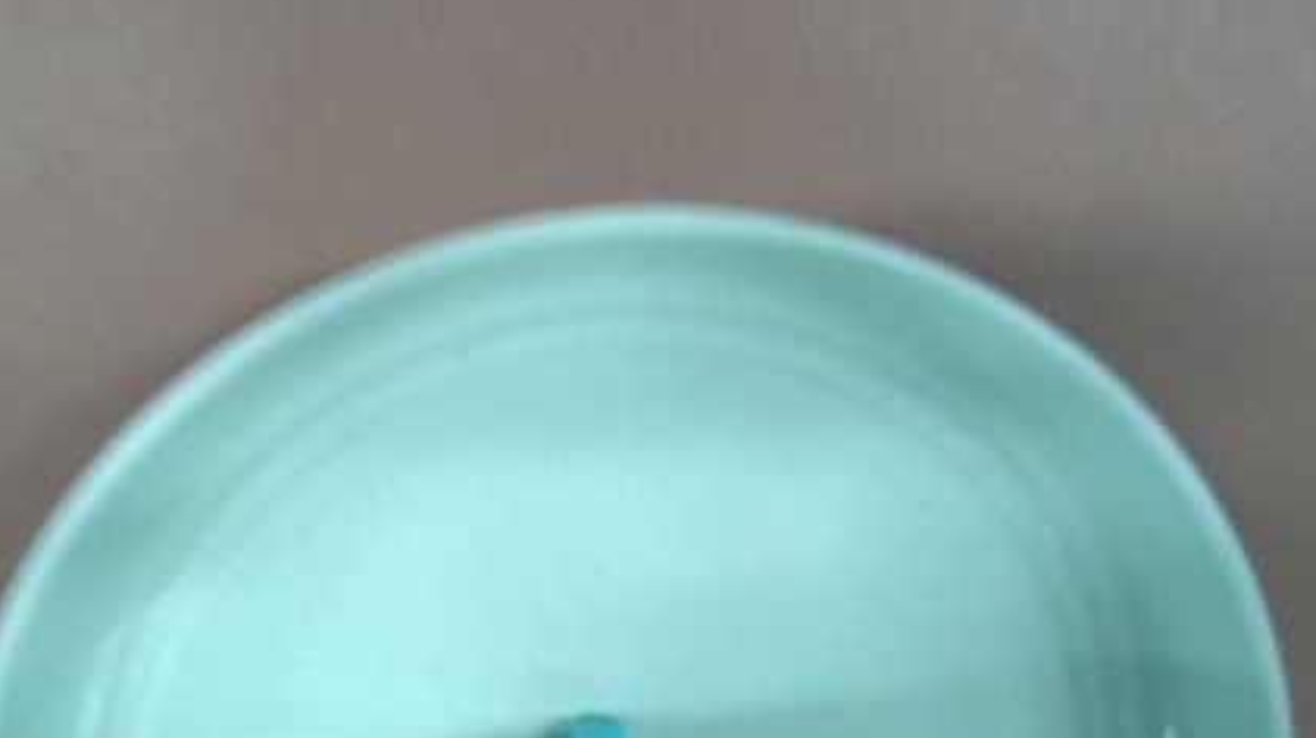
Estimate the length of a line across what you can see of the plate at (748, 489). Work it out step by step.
True size ≈ 18.4 cm
Opposite edges: (11, 589), (1289, 723)
Size in pixels = √((1289 - 11)² + (723 - 589)²) = 1285 px
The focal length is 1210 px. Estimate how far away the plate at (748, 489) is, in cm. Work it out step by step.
Depth = focal length · true size / size in pixels = 1210 · 18.4 / 1285 = 17.3 cm
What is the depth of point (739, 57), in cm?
17.7
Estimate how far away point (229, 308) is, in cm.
18.0
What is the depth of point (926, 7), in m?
0.177
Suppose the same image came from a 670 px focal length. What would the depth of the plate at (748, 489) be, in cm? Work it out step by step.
Depth = focal length · true size / size in pixels = 670 · 18.4 / 1285 = 9.6 cm
